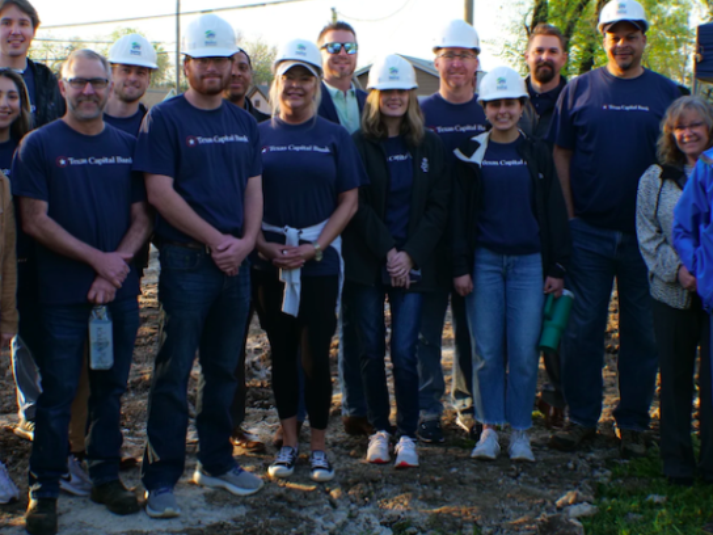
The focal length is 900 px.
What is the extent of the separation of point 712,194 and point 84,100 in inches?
113

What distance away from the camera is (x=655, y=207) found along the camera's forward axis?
471 cm

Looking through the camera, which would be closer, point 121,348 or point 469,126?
point 121,348

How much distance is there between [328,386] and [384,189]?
43.6 inches

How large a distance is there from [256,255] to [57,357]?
3.58 ft

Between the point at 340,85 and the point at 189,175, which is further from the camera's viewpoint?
the point at 340,85

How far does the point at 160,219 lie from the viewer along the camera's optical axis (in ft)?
14.1

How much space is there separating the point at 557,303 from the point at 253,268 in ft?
5.66

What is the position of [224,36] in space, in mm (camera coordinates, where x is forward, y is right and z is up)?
(4171, -619, 1086)

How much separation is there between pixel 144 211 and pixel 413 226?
1496 millimetres

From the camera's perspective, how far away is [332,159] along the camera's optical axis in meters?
4.57

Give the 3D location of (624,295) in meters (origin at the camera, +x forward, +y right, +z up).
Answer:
(5.27, 1.54, -0.16)

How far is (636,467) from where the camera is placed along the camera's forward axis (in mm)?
5018

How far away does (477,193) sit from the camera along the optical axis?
4994 mm

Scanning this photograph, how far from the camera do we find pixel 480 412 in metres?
5.15

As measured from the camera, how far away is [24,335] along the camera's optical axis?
4199 mm

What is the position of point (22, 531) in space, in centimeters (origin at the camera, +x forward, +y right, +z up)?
(401, -149, -118)

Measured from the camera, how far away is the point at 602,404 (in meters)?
5.51

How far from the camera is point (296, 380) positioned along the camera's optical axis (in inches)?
188

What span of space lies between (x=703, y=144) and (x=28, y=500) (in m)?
3.80
